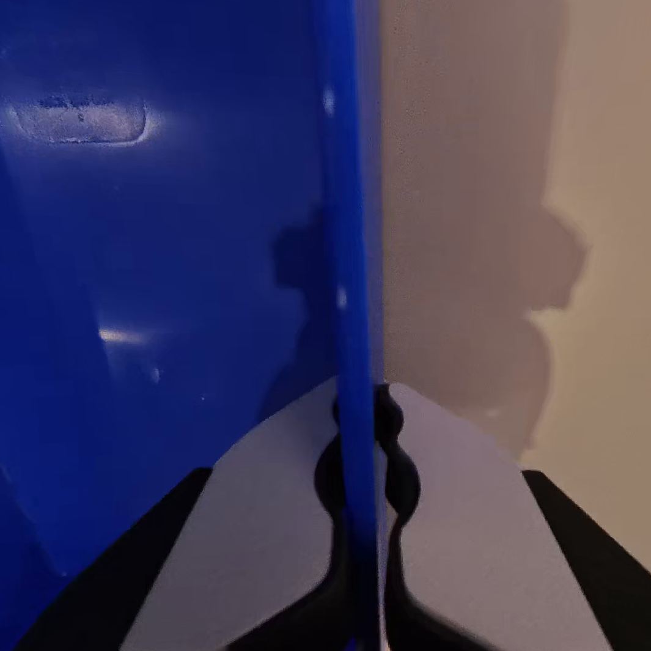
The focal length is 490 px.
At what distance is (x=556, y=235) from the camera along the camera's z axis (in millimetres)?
151

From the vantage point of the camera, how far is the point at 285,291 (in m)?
0.175

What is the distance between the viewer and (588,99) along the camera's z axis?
14.0 cm

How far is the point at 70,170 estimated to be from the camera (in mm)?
182

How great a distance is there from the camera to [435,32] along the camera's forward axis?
0.481ft

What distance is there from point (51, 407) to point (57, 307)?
47mm

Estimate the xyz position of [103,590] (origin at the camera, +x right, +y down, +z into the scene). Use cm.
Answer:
(-3.1, 3.8, 6.7)

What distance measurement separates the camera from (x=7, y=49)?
0.175m

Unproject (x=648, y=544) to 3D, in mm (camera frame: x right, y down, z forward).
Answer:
(129, 87, 170)

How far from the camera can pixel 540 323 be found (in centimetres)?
16.0

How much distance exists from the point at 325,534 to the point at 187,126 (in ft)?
0.447

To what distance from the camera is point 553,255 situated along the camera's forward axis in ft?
0.503

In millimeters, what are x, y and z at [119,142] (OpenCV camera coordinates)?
(-62, -53, 176)

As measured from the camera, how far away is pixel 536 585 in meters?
0.063
